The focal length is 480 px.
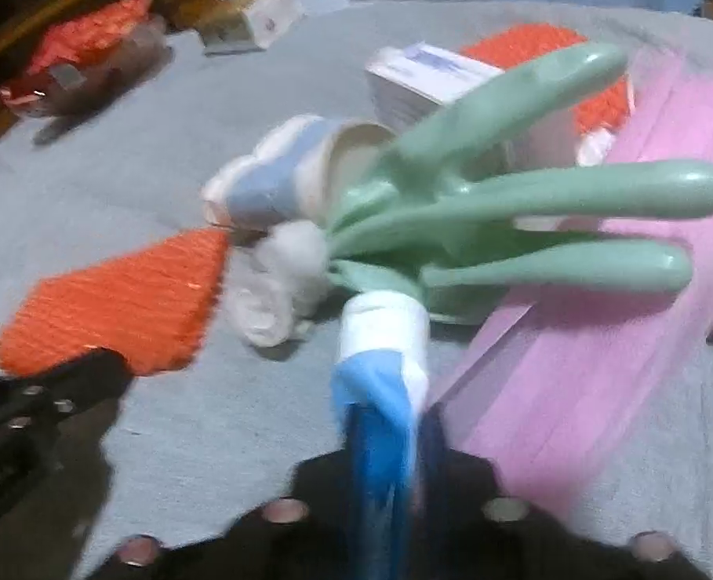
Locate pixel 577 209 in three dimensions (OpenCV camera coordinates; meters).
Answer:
(0.051, -0.019, 0.103)

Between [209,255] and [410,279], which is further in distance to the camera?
[209,255]

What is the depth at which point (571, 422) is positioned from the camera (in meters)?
0.104

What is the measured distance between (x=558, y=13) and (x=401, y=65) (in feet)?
0.716

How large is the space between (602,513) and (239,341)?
13.8 centimetres

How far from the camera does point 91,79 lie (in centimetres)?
49.2

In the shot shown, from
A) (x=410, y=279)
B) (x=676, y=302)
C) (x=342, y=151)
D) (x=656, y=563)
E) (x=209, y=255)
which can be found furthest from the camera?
(x=209, y=255)

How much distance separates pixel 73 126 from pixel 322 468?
63.8cm

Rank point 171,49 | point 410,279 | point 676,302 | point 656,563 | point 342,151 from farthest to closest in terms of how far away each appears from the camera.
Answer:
1. point 171,49
2. point 342,151
3. point 410,279
4. point 676,302
5. point 656,563

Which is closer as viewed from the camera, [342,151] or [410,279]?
[410,279]

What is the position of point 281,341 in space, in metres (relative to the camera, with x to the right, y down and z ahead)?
(-0.025, 0.017, 0.162)

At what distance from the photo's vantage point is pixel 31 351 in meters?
0.190

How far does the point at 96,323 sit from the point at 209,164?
0.482 ft

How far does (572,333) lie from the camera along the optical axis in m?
0.114

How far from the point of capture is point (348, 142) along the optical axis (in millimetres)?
170

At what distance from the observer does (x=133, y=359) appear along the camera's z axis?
18.3 centimetres

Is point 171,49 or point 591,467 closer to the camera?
point 591,467

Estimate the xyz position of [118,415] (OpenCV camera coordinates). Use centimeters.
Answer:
(-9.6, 5.0, 17.3)

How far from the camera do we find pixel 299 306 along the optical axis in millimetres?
161

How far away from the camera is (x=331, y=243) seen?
0.496ft

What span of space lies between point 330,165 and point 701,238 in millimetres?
122

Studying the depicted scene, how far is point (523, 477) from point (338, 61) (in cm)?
36.5

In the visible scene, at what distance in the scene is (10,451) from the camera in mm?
93
